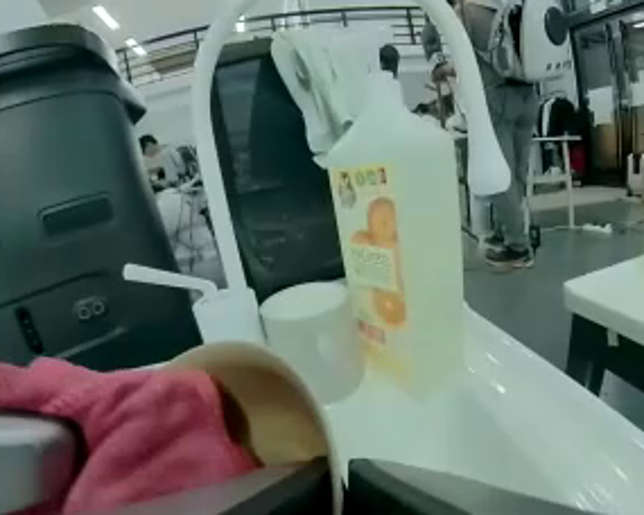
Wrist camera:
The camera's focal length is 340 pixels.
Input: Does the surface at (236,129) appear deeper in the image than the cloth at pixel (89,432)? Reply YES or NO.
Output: YES.
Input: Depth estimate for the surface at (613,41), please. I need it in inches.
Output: Its depth is about 126.5 inches.
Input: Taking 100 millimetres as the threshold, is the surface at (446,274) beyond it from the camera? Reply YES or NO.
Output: YES.
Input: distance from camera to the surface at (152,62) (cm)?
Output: 450.7 centimetres from the camera.
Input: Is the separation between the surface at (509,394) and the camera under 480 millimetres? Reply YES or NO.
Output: YES.
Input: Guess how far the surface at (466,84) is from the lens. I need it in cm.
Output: About 20.2 centimetres from the camera.
